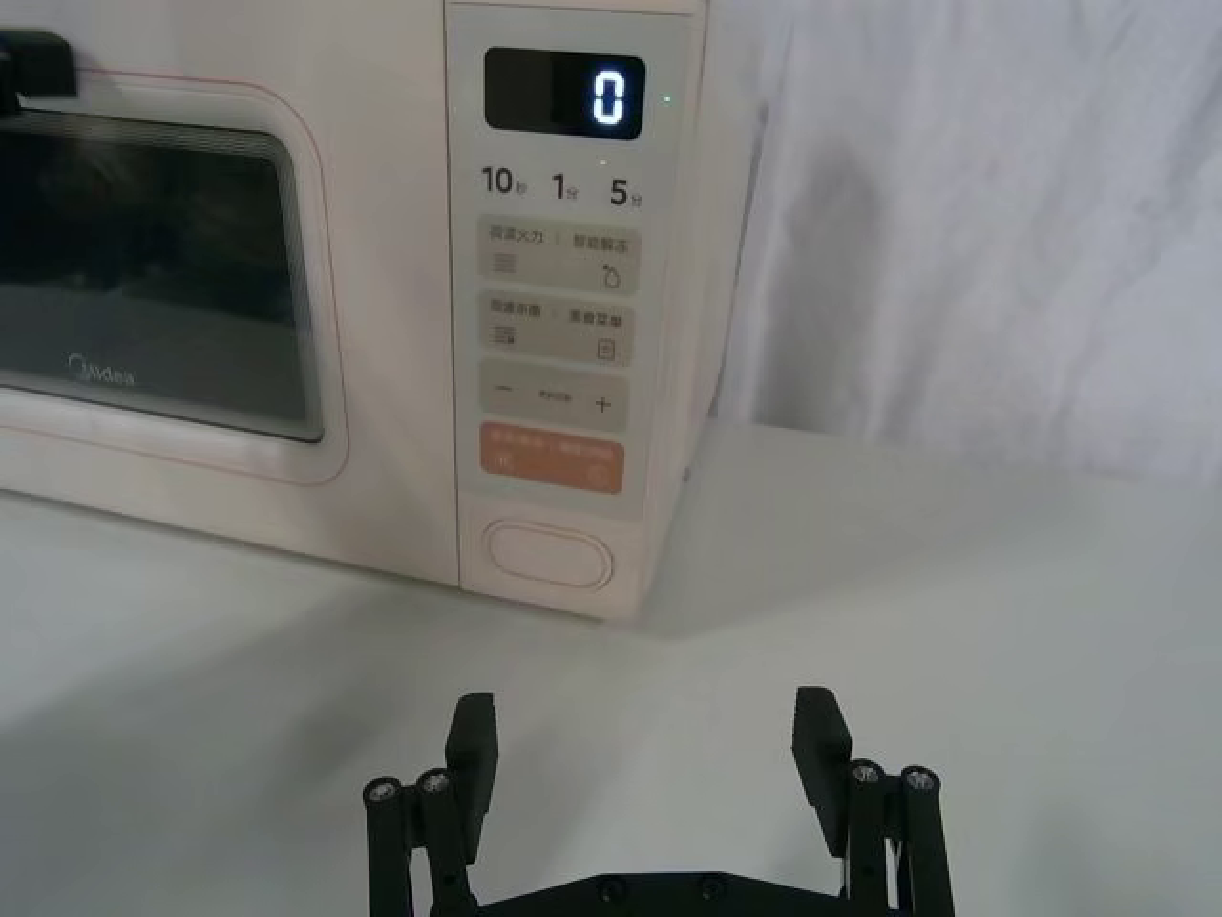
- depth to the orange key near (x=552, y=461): 298 mm.
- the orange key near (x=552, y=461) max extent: 59 mm.
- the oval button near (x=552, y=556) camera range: 320 mm.
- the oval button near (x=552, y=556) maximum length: 55 mm.
